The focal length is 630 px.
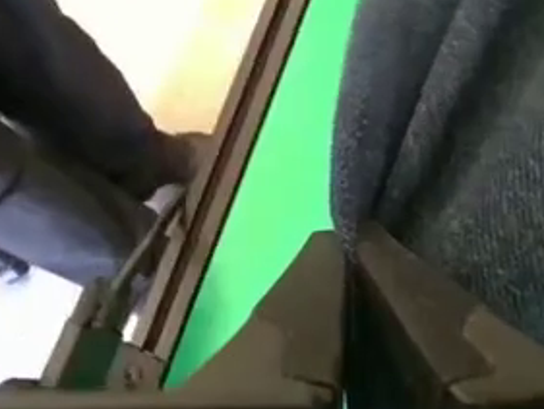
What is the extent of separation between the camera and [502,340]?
0.067 m

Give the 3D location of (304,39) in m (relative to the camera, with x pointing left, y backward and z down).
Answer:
(-0.014, -0.266, -0.071)

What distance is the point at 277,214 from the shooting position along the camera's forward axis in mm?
247

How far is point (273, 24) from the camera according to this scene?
0.275m

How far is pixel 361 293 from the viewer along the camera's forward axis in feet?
0.287

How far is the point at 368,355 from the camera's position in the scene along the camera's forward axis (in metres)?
0.088

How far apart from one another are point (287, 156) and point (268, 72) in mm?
41

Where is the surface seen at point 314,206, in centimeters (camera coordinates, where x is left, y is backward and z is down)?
(-1.6, -24.1, 0.0)

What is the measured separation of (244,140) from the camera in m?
0.264

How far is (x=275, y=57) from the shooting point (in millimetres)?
269

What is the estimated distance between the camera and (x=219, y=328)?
0.244 meters

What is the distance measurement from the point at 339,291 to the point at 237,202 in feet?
0.584

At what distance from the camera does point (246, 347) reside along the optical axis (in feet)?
0.218

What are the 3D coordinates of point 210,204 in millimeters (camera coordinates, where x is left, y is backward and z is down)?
(26, -263, 0)
